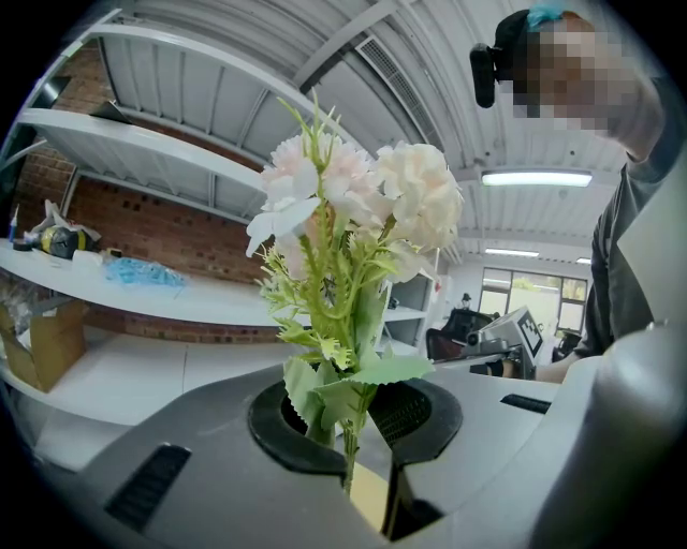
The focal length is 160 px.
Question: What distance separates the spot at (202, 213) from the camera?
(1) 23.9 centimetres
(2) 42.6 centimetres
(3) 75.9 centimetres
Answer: 3

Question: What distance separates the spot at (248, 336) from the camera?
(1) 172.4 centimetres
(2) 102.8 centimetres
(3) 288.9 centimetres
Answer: 2

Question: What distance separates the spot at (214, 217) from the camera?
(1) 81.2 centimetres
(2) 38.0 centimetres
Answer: 1

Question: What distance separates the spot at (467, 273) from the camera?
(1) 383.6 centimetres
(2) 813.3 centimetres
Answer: 1

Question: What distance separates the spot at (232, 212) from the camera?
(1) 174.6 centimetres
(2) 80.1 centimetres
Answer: 2

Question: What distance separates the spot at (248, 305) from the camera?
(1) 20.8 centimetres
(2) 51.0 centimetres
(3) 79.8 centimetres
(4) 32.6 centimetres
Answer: 2

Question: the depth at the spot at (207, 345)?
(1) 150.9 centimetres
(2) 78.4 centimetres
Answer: 2

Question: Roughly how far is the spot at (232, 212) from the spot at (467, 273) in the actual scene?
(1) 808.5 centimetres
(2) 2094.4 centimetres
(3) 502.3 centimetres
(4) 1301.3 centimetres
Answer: 3

